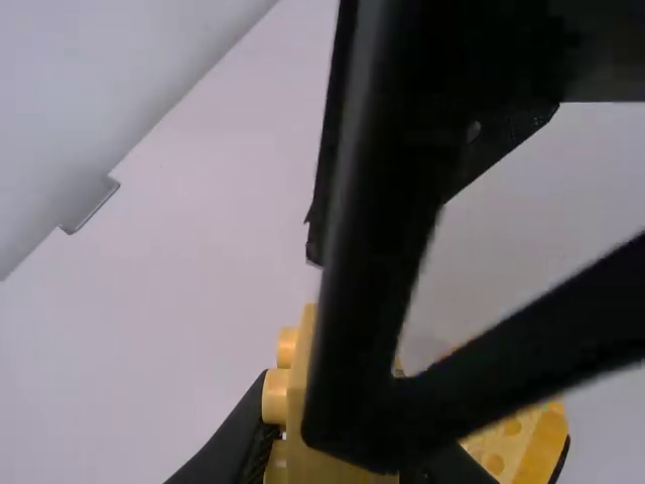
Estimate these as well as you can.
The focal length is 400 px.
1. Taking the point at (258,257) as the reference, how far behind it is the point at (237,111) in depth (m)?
0.099m
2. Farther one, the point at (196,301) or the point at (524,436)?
The point at (196,301)
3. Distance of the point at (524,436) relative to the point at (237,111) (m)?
0.351m
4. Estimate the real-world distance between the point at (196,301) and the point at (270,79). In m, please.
0.241m
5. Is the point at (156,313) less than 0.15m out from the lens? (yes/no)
No
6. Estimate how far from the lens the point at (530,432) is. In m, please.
0.155m
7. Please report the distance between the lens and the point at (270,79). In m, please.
0.396m
